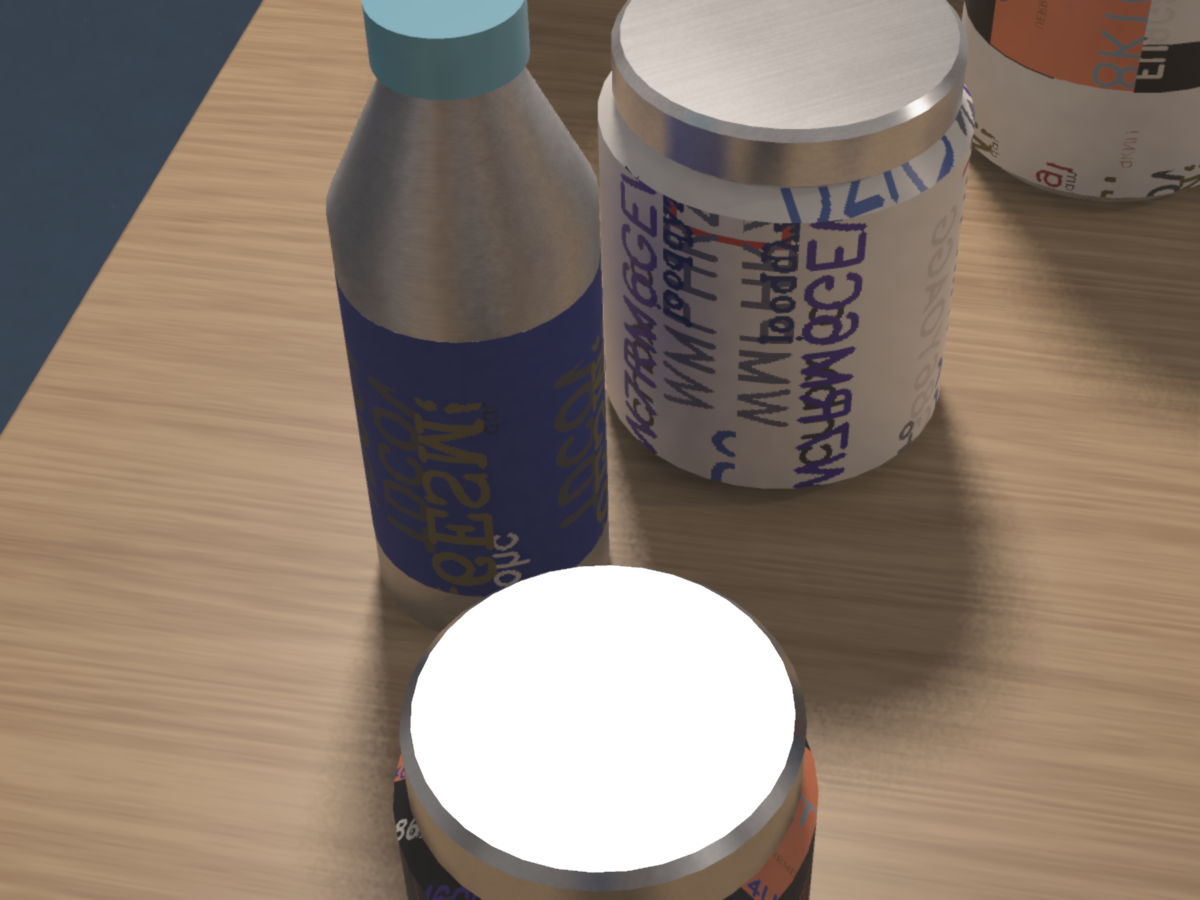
the depth at the spot at [716, 582] in m? Round it. Answer in a sentence. Answer: The spot at [716, 582] appears at a camera distance of 0.45 m.
Distance of the jar near [781, 229] relative to the bottle near [470, 310] in m? Round it. Answer in a sentence. Answer: distance from the bottle near [470, 310] to the jar near [781, 229] is roughly 0.08 m
How much more remote from the camera is the bottle near [470, 310] than the spot at [602, 801] in m? Round it. Answer in a sentence. Answer: Compared with the spot at [602, 801], the bottle near [470, 310] is farther from the lens by 0.08 m.
Now find how far the spot at [0, 171] is from the spot at [602, 801]. Use m. Round it. Answer in a sentence. Answer: The spot at [602, 801] and the spot at [0, 171] are 1.84 m apart.
